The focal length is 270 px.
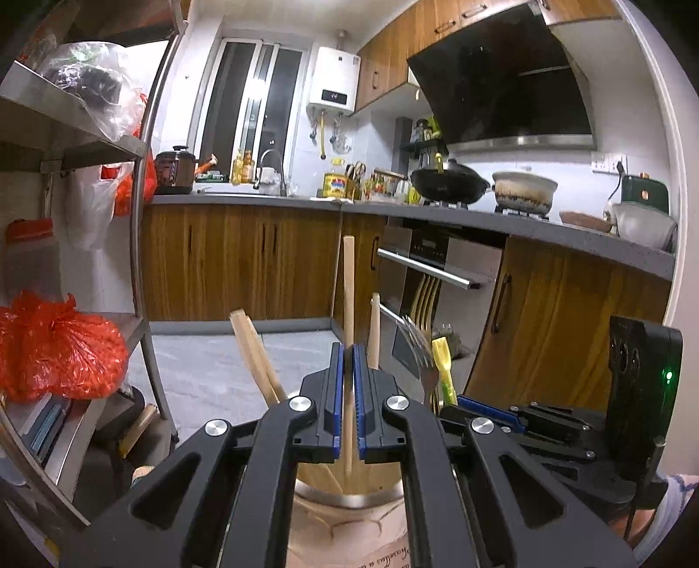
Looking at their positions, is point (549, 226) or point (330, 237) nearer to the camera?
point (549, 226)

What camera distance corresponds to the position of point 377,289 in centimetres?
115.8

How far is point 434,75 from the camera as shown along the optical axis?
1024mm

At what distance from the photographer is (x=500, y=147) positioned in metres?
1.043

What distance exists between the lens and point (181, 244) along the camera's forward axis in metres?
1.206

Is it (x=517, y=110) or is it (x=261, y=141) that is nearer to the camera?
(x=517, y=110)

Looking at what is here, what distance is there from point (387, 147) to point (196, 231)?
143.4 cm

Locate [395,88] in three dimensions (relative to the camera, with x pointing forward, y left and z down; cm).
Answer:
(124.5, -28.5, -115.5)

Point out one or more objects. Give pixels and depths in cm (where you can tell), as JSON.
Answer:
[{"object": "wok", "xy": [450, 181], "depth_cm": 98.2}, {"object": "oven", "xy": [428, 280]}, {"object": "cream ceramic holder", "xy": [350, 498], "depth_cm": 8.0}, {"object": "forks", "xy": [420, 345], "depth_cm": 20.1}, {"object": "single wooden chopstick", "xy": [348, 280]}]

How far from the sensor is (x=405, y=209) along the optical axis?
0.910m

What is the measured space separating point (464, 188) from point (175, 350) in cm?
159.6

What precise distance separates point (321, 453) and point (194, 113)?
210.4cm

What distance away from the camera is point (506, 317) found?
0.564m

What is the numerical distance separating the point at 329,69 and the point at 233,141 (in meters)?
0.917

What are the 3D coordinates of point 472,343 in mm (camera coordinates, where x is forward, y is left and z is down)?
(666, -343, 154)

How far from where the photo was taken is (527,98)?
28.65 inches

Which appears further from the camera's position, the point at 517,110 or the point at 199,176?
the point at 199,176

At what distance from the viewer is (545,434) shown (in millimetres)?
131
